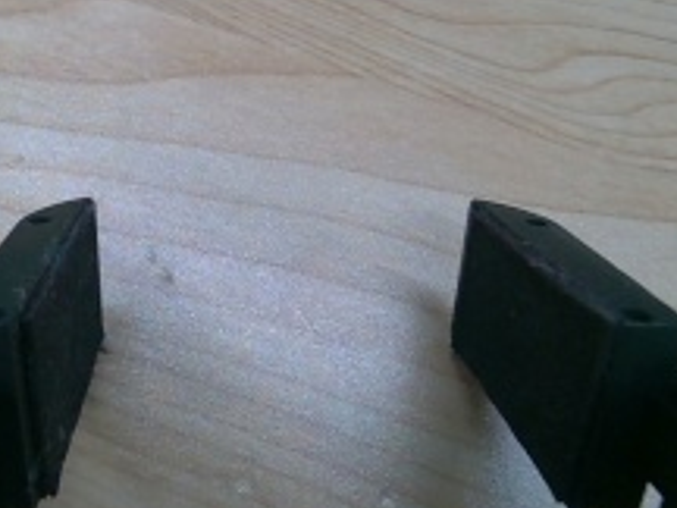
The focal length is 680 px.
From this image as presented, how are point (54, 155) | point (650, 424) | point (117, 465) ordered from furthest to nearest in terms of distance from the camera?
1. point (54, 155)
2. point (117, 465)
3. point (650, 424)

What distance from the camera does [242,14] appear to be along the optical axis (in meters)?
0.14

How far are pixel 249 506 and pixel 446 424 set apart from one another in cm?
3.1

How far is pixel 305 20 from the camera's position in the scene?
0.14 metres

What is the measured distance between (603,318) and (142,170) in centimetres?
7.8

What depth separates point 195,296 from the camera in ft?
0.35

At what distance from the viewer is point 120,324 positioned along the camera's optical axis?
0.335ft

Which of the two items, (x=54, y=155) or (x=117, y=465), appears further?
(x=54, y=155)

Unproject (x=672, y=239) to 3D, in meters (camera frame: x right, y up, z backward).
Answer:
(0.056, 0.003, -0.126)

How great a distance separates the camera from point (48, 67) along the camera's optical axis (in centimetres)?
12.3

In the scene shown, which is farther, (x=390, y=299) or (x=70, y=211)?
(x=390, y=299)

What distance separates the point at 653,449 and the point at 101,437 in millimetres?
68

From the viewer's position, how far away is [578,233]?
12.4 cm

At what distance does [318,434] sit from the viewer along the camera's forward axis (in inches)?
3.94

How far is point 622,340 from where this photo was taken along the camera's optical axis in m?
0.07

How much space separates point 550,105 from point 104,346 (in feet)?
0.31

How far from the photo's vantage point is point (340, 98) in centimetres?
13.0

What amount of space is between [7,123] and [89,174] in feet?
0.06

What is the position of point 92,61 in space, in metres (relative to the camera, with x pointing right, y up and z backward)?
(-0.048, 0.038, -0.125)

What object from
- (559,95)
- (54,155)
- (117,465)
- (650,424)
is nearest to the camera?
(650,424)

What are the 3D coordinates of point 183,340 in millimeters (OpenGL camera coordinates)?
(-24, -13, -103)

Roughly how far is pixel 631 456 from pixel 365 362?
4.1cm
